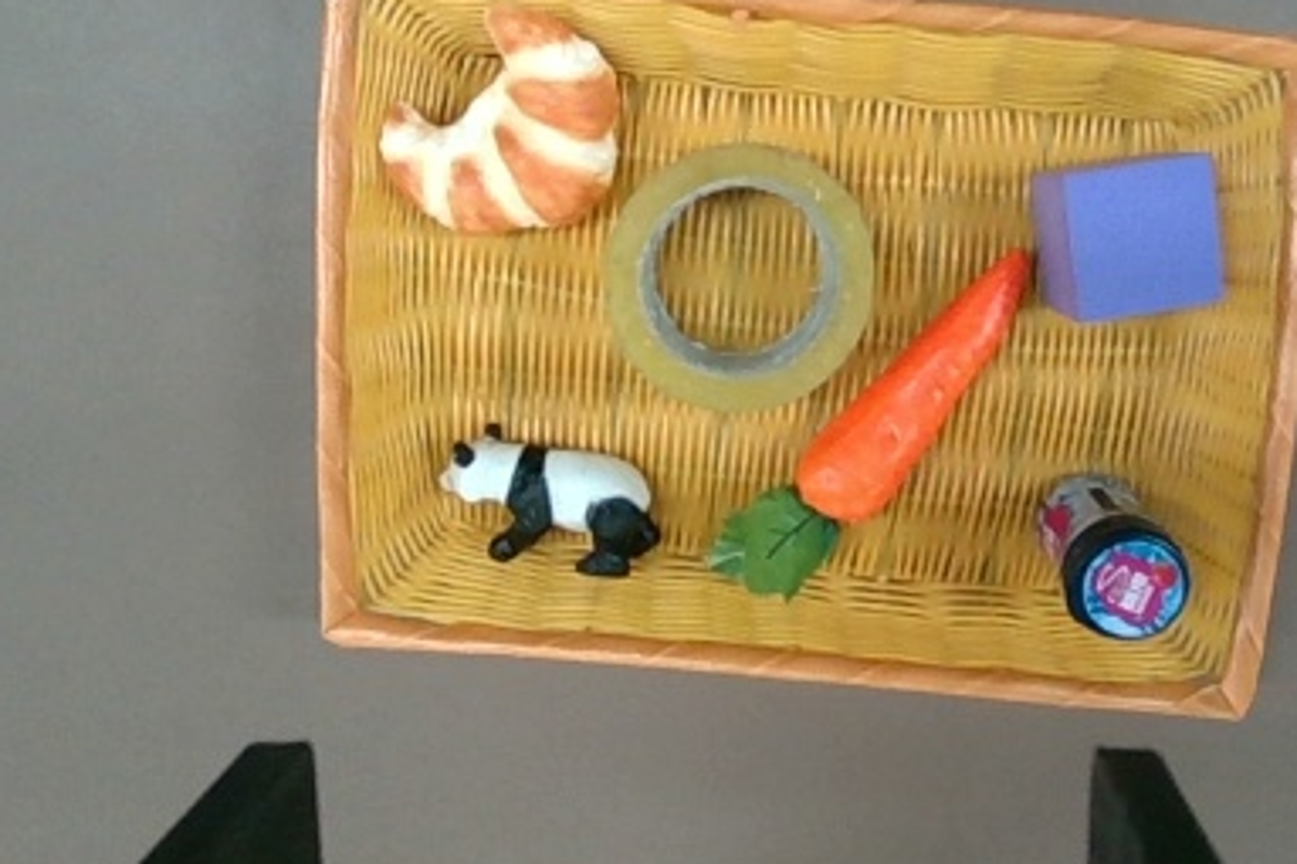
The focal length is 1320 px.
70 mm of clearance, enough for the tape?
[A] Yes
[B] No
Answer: [B]
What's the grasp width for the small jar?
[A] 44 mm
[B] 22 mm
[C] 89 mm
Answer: [A]
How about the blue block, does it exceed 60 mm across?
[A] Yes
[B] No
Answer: [A]
